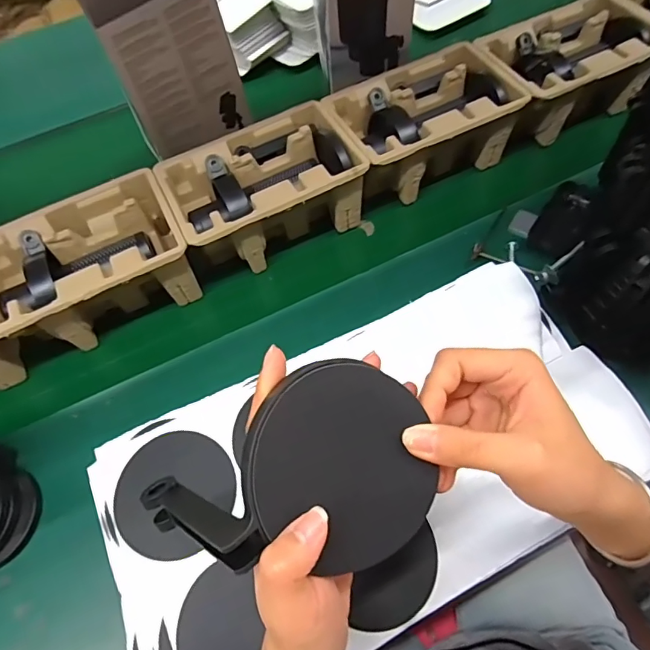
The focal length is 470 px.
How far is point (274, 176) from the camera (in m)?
0.549
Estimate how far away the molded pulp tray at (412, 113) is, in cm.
62.8
